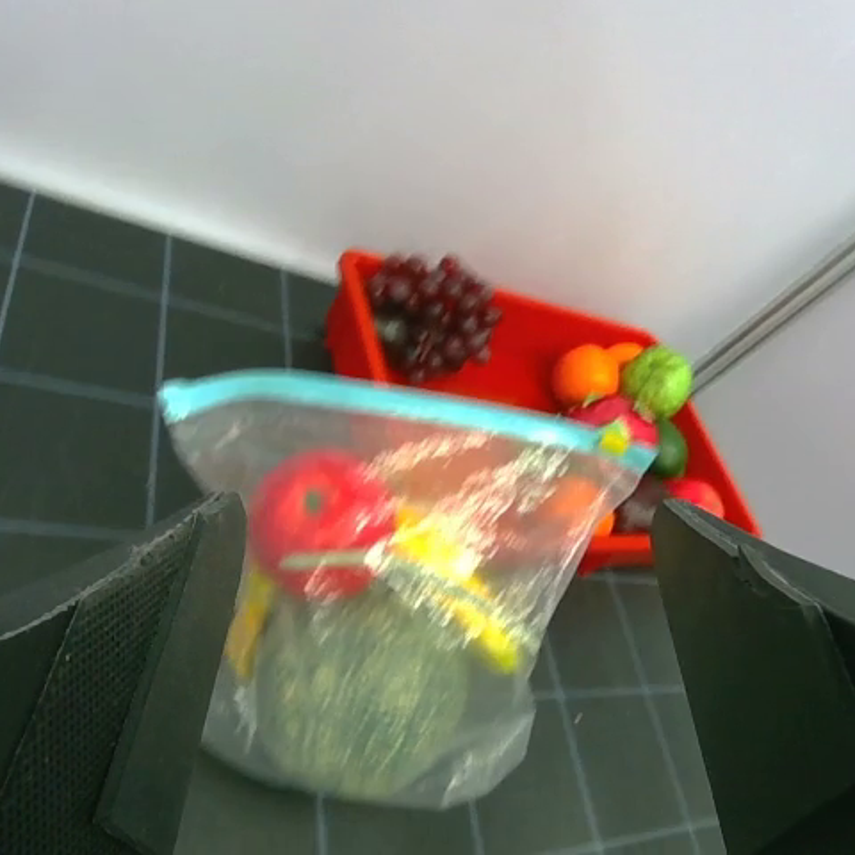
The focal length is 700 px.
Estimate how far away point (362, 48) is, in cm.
54.2
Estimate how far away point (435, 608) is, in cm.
36.6
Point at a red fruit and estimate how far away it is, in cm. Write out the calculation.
Pixel: (317, 503)
Edge pixels: (318, 451), (325, 597)
Size in pixels = sqrt((325 - 318)^2 + (597 - 451)^2) = 146 px
Real size: about 7.2 cm
Distance = focal length * real size / size in pixels = 700 * 7.2 / 146 = 34.5 cm
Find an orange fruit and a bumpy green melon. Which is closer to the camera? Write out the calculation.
Orange fruit: pixel (588, 373), depth: about 74.3 cm
Bumpy green melon: pixel (362, 693), depth: about 35.2 cm
Compare the depths: 35.2 < 74.3
Closer: bumpy green melon
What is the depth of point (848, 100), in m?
0.674
